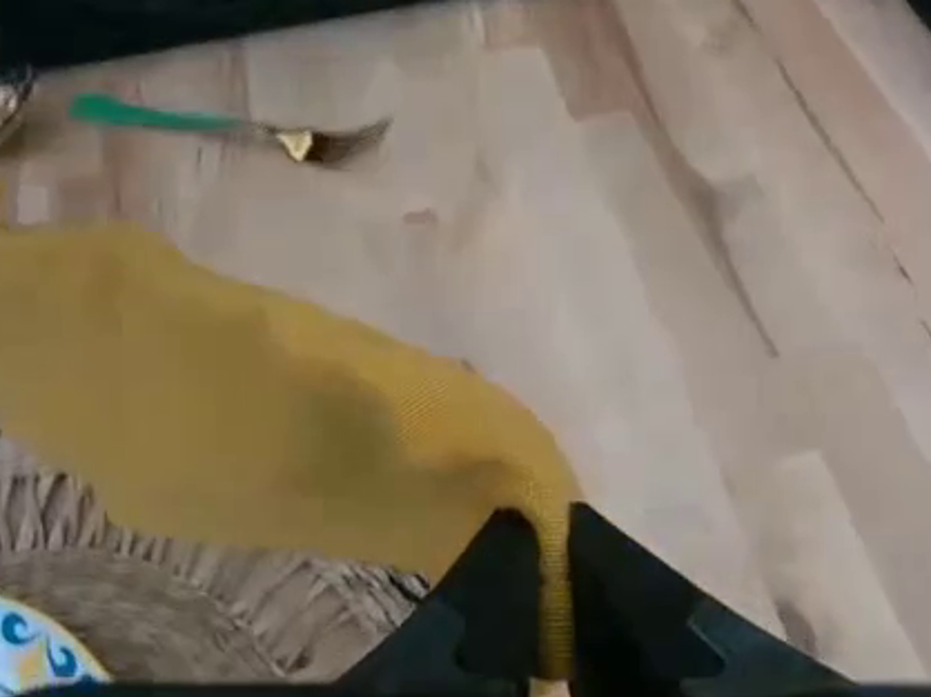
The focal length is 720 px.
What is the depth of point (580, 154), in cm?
39.3
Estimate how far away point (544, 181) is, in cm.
38.5
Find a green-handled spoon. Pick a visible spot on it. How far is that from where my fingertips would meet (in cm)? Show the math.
Where the fingertips would meet: pixel (540, 525), depth ≈ 10.9 cm
Green-handled spoon: pixel (315, 145), depth ≈ 40.3 cm
Ahead = object depth - fingertip depth = 40.3 - 10.9 = 29.4 cm
Right of the fingertips ≈ -9.7 cm
Down from the fingertips ≈ -16.3 cm
Straight-line distance = sqrt(ahead^2 + right^2 + down^2) = sqrt(29.4^2 + (-9.7)^2 + (-16.3)^2) = 35.0 cm
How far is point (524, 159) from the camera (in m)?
0.393
